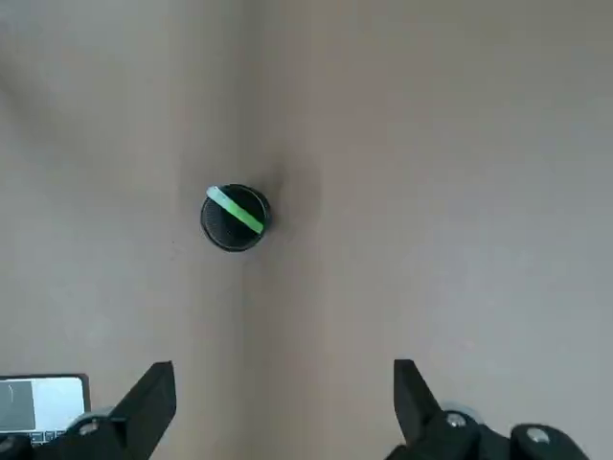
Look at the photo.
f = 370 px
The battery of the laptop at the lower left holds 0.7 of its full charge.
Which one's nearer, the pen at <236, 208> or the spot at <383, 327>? the pen at <236, 208>
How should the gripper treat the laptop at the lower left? Keep the gripper clear of it and avoid pressing on its screen or keys.
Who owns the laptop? The photo can't tell.
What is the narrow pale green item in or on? The green item is in or on a round black object.
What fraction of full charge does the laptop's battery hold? 0.7 of full charge
